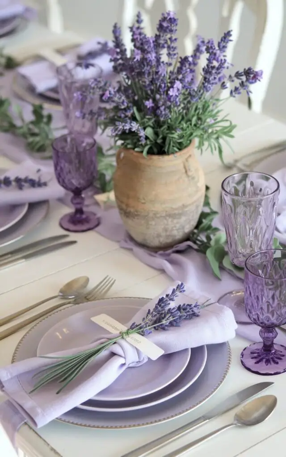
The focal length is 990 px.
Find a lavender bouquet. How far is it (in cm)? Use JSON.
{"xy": [144, 327], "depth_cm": 144.1}
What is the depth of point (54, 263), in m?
1.734
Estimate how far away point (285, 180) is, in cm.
182.4
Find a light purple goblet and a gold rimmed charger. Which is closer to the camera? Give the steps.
Light purple goblet: at (247, 222), depth ≈ 156.0 cm
Gold rimmed charger: at (145, 414), depth ≈ 134.8 cm
Compare the depths: 134.8 < 156.0
Answer: gold rimmed charger
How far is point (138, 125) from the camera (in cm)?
159.1
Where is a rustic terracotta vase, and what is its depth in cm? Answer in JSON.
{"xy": [159, 196], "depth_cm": 168.0}
